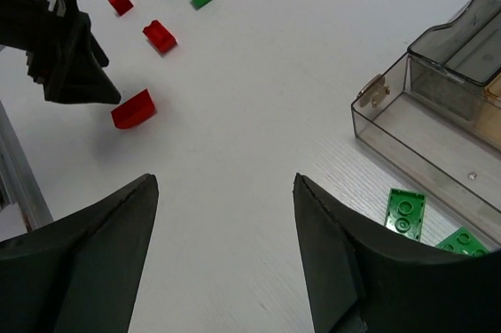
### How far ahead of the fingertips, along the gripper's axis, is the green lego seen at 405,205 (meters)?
around 0.083m

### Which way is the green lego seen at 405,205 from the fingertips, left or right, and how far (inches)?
6.5in right

